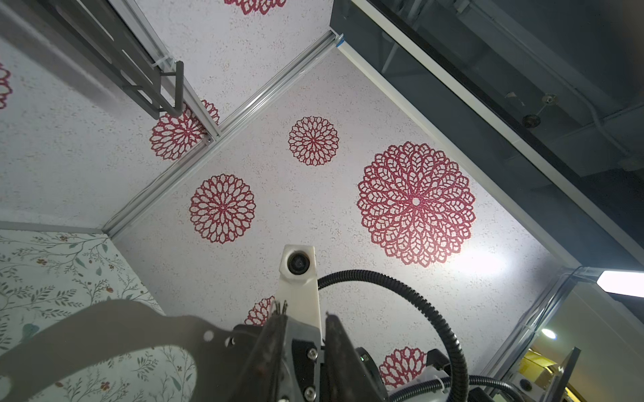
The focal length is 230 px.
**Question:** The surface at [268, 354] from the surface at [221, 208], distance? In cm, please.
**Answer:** 69.4

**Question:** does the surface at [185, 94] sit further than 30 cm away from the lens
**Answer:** yes

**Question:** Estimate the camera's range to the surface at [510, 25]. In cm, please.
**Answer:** 164.6

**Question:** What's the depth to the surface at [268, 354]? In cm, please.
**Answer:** 7.1

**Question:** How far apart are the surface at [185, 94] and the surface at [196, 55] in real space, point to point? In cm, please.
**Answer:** 8.3

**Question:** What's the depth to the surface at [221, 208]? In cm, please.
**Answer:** 71.9

